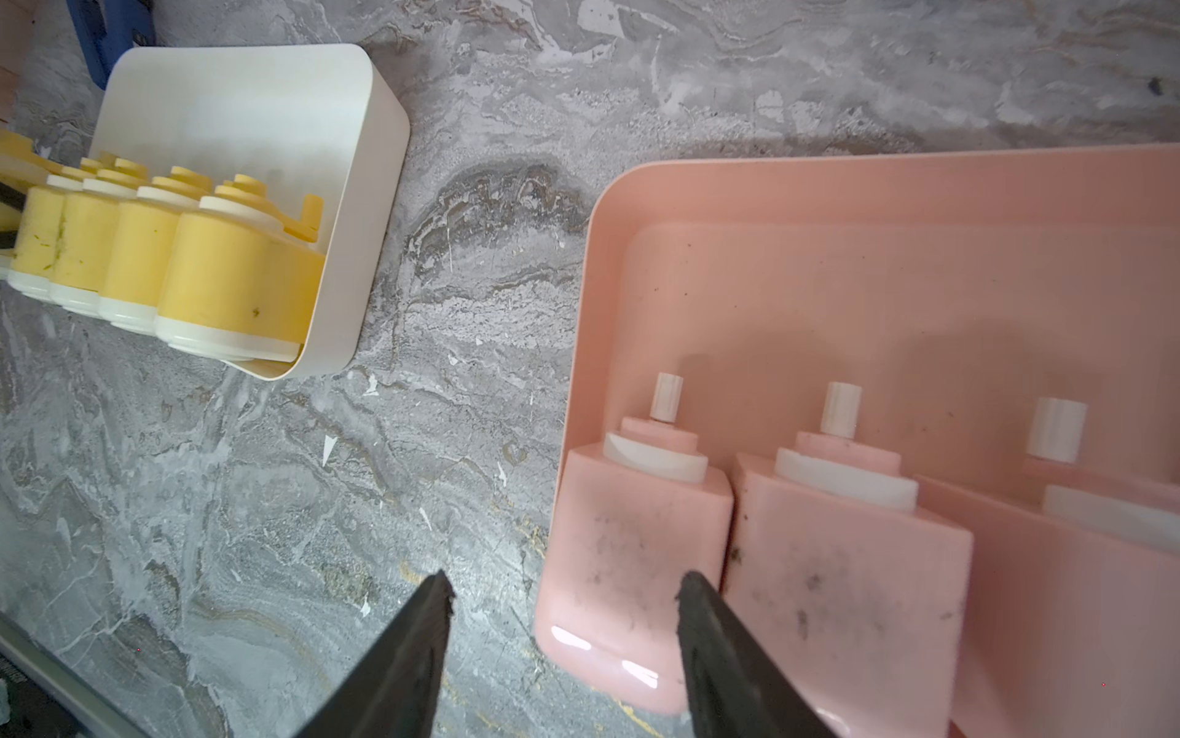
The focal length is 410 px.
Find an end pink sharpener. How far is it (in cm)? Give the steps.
Pixel: (638, 529)
Edge pixels: (552, 522), (724, 555)
Apparent size = √((724 − 552)² + (555 − 522)²) = 175 px
Real size ≈ 5.2 cm
Distance = focal length × real size ÷ apparent size = 410 × 5.2 ÷ 175 = 12.2 cm
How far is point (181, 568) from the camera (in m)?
0.30
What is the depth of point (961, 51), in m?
0.18
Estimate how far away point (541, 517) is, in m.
0.22
